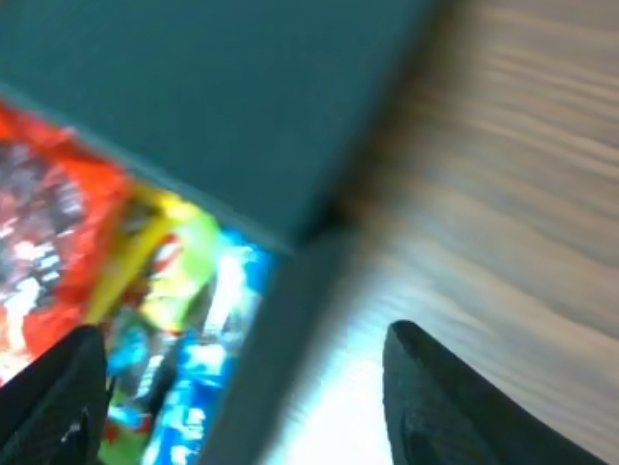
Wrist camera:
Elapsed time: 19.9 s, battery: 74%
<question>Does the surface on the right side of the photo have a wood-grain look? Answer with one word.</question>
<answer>Yes</answer>
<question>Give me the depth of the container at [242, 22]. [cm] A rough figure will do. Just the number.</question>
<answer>22</answer>
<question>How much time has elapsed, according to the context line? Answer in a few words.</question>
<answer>19.9 seconds</answer>
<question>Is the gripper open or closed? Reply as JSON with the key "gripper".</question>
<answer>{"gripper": "open"}</answer>
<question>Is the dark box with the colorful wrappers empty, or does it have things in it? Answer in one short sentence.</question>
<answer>It has colorful wrapped items in it.</answer>
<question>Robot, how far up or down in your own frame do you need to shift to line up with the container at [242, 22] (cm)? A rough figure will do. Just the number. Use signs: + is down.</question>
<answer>-3</answer>
